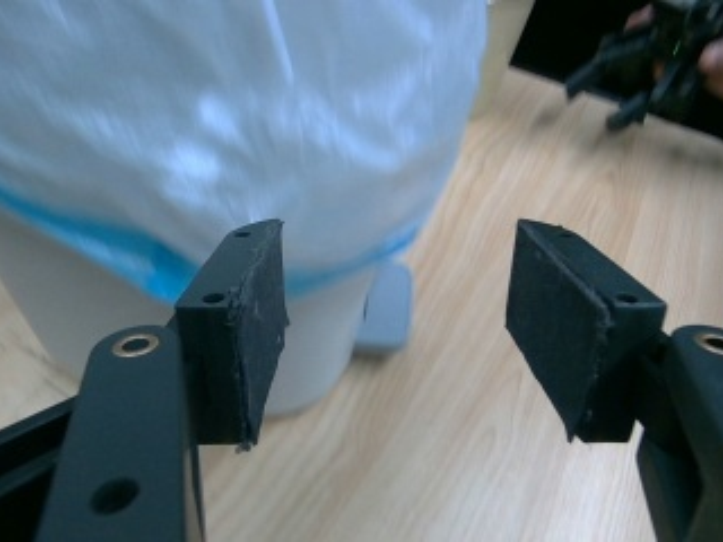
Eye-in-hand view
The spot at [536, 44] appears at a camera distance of 0.963 m.
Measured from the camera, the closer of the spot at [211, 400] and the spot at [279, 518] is the spot at [211, 400].
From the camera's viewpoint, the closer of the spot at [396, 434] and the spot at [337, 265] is the spot at [337, 265].
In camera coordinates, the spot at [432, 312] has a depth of 0.341 m.
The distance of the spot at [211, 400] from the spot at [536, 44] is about 1.067 m.
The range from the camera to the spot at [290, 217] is 0.129 m.
